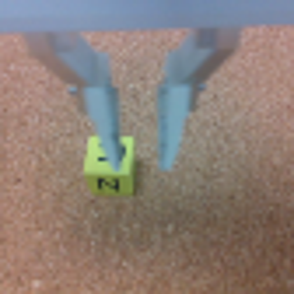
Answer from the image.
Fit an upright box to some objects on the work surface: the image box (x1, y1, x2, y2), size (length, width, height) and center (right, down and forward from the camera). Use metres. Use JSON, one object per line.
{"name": "yellow cube", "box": [84, 136, 136, 196], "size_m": [0.038, 0.038, 0.035], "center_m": [-0.027, 0.015, 0.289]}

